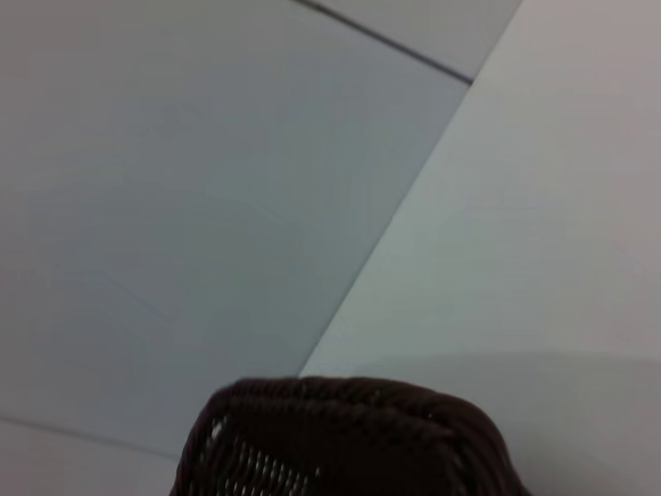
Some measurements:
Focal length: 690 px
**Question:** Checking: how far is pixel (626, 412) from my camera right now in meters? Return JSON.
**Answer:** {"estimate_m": 0.29}

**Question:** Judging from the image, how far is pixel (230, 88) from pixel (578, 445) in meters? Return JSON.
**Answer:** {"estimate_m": 0.29}

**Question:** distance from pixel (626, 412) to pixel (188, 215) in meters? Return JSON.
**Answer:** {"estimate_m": 0.31}

